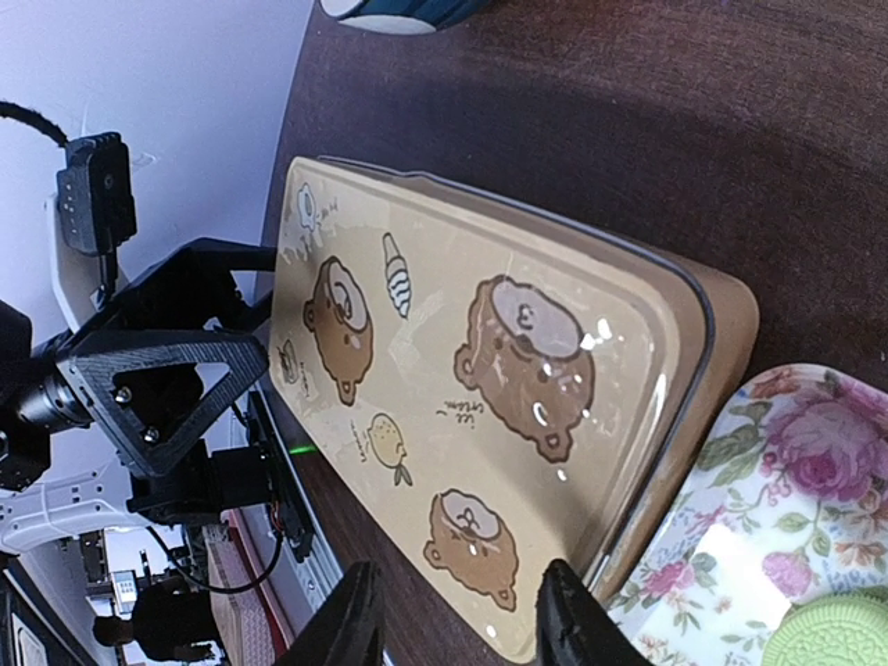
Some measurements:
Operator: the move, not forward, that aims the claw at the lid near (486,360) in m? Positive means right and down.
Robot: 0.007, -0.035
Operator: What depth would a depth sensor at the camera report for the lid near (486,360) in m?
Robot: 0.113
